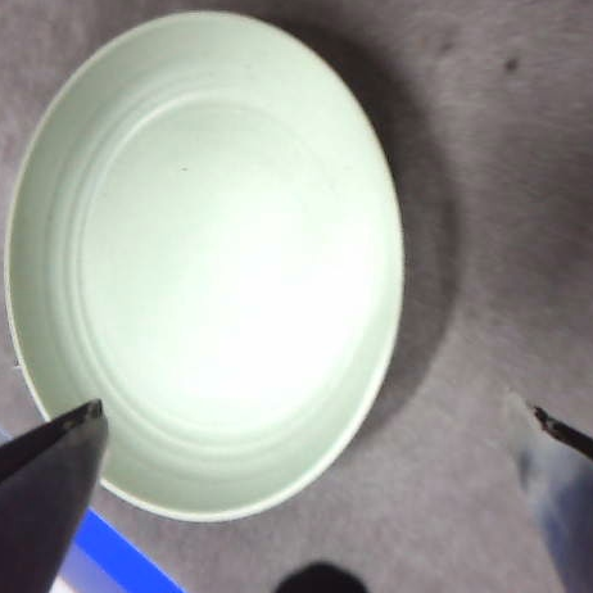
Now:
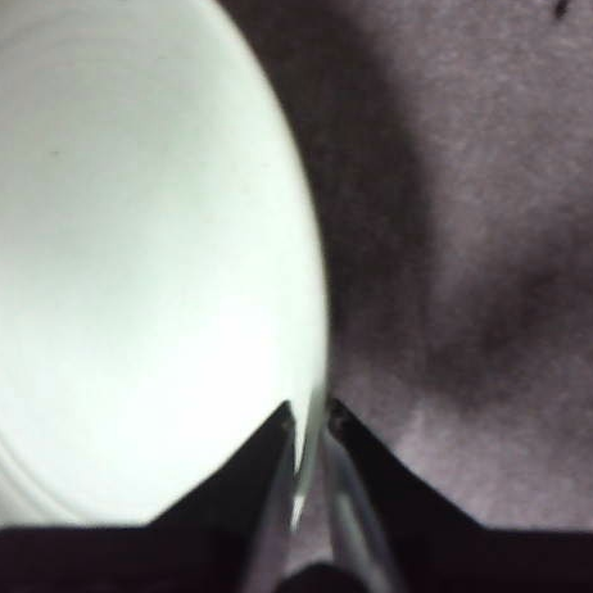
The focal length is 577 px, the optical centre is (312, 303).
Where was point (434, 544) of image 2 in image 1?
on the gripper
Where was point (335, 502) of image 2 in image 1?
on the gripper
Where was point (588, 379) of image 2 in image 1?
[540, 283]
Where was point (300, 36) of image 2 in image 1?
[352, 86]
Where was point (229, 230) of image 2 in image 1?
[304, 210]
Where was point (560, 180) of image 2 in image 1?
[516, 163]
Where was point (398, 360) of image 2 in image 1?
[420, 287]
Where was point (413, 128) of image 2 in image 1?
[426, 138]
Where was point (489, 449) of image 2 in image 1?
[482, 338]
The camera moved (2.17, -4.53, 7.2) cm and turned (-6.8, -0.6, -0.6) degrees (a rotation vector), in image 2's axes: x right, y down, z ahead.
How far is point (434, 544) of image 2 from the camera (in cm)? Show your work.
Match in image 1: it moves with the camera, so can't triangulate
Depth ≈ 5.7 cm
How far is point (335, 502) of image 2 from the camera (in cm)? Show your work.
Match in image 1: it moves with the camera, so can't triangulate
Depth ≈ 10.4 cm
